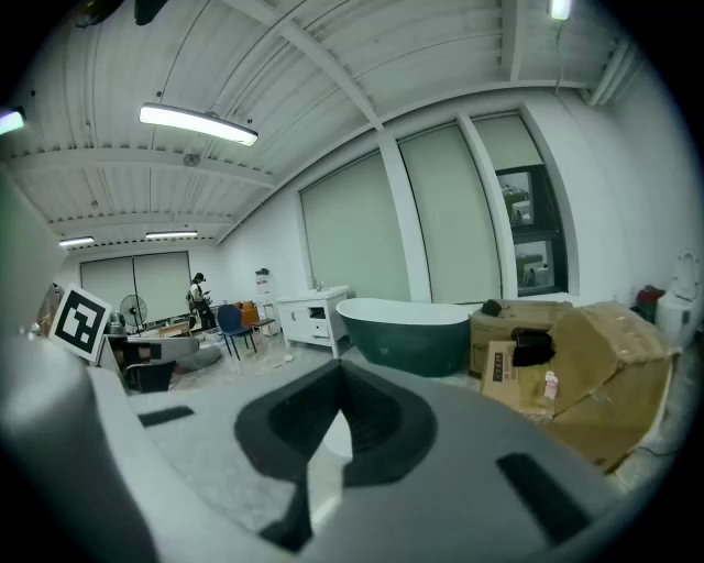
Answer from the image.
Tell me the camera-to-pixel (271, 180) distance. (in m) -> 2.34
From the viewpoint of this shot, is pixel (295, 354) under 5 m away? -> yes
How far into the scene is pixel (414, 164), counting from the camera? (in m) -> 1.66
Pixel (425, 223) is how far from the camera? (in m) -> 1.72
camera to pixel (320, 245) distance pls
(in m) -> 2.54
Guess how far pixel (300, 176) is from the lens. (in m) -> 2.39
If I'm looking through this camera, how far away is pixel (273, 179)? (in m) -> 2.38
